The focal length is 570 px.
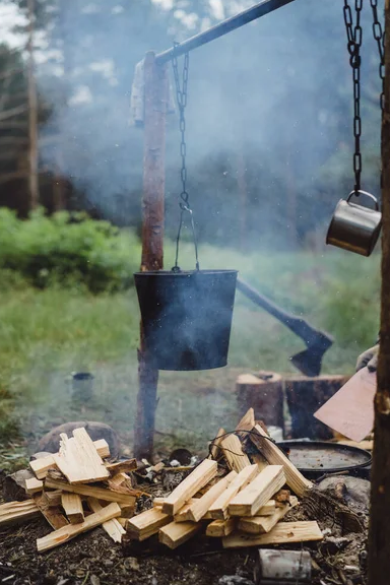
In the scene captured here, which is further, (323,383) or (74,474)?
(323,383)

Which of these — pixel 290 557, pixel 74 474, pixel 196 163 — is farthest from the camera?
pixel 196 163

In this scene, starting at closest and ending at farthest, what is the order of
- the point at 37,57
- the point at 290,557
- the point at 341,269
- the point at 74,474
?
the point at 290,557 < the point at 74,474 < the point at 341,269 < the point at 37,57

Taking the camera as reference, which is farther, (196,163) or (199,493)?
(196,163)

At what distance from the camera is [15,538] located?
352 centimetres

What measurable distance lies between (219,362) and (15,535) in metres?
1.70

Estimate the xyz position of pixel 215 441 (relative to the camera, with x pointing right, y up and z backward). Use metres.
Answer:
(0.15, -1.04, -4.01)

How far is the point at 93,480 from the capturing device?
3.46 meters

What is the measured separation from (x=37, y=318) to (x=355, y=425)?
859 cm

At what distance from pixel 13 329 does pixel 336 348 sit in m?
5.49

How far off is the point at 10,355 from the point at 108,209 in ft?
30.6

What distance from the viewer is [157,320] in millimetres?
3912

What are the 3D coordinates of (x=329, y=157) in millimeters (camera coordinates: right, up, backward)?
(2722, 2723, -11620)

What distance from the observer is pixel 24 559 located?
129 inches

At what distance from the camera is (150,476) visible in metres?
4.25

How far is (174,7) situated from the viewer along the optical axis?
431 inches

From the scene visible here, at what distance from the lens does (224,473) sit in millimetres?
3731

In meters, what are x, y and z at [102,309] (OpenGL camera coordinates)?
(-1.93, -0.35, -11.94)

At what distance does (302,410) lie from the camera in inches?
237

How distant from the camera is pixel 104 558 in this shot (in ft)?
10.4

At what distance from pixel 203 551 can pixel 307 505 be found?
2.47 feet

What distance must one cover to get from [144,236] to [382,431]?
295 centimetres

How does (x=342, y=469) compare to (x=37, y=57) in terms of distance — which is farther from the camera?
(x=37, y=57)
